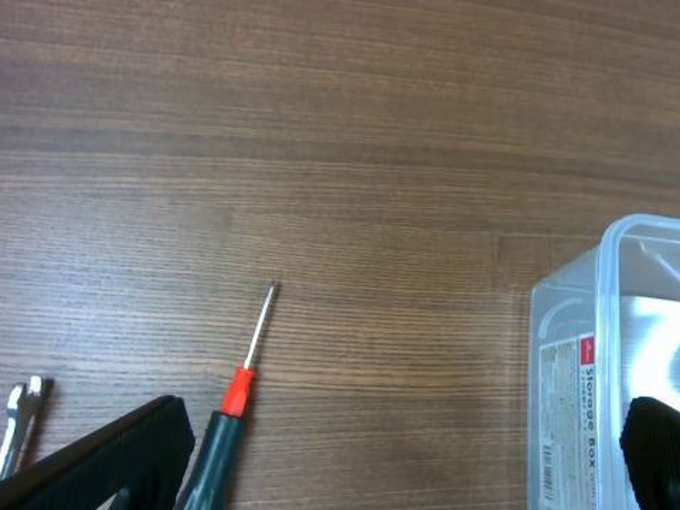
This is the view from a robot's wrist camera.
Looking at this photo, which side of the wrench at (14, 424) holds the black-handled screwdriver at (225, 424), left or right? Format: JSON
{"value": "right"}
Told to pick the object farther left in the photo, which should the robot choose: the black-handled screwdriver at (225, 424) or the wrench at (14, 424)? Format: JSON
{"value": "the wrench"}
